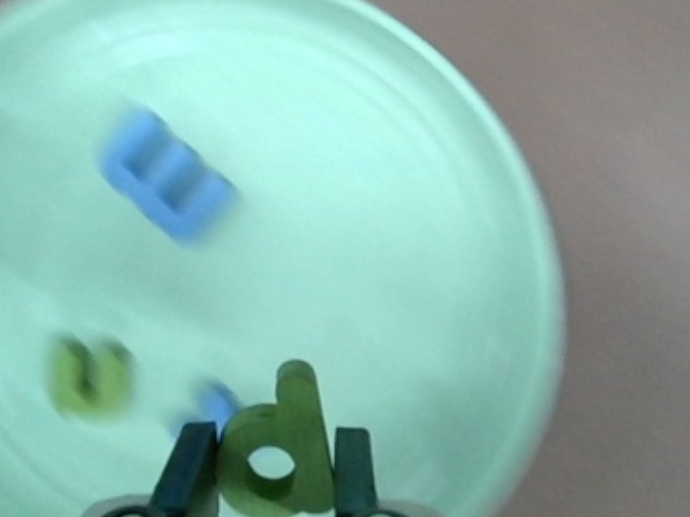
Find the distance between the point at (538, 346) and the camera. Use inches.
Somewhere near 8.2 in.
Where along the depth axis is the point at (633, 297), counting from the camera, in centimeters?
23.4 cm or so.
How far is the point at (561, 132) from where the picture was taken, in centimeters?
Looks like 22.1 cm.
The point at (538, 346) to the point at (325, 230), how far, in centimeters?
Roughly 7.0 cm in a straight line.
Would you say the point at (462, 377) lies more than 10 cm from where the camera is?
yes
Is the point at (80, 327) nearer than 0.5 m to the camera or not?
yes
